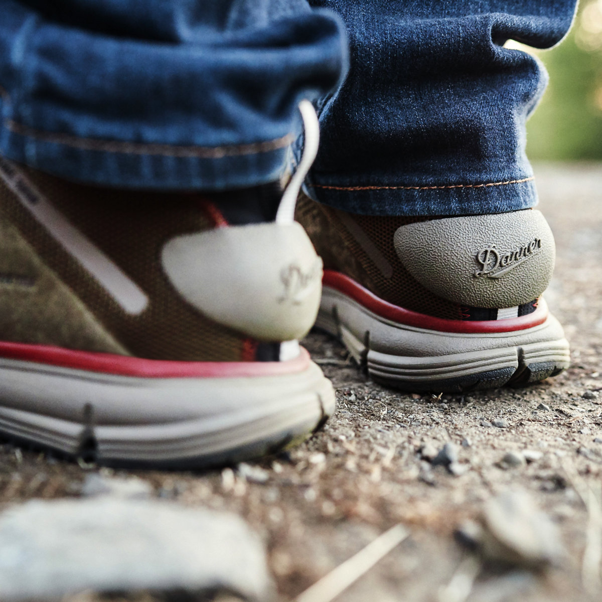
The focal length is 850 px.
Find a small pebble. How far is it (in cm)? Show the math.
Location: (115, 487)
Edge pixels: (81, 484), (152, 490)
Span in the image = √((152 − 81)² + (490 − 484)²) = 71 px
Physical span ≈ 2.8 cm
Distance from the camera = focal length × physical span ÷ span in the image = 850 × 2.8 ÷ 71 = 33.5 cm
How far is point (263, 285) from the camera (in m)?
0.35
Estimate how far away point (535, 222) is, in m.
0.43
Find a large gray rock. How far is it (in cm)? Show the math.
Location: (518, 532)
Edge pixels: (485, 506), (558, 561)
Span in the image = √((558 − 485)² + (561 − 506)²) = 91 px
Physical span ≈ 3.3 cm
Distance from the camera = focal length × physical span ÷ span in the image = 850 × 3.3 ÷ 91 = 30.8 cm
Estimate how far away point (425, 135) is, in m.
0.43
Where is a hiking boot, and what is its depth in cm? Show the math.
Location: (439, 297)
Edge pixels: (297, 217), (562, 330)
Span in the image = √((562 − 297)² + (330 − 217)²) = 288 px
Physical span ≈ 14.9 cm
Distance from the camera = focal length × physical span ÷ span in the image = 850 × 14.9 ÷ 288 = 44.0 cm
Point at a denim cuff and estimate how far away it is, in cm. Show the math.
Location: (430, 198)
Edge pixels: (313, 198), (535, 196)
Span in the image = √((535 − 313)² + (198 − 196)²) = 222 px
Physical span ≈ 11.3 cm
Distance from the camera = focal length × physical span ÷ span in the image = 850 × 11.3 ÷ 222 = 43.3 cm
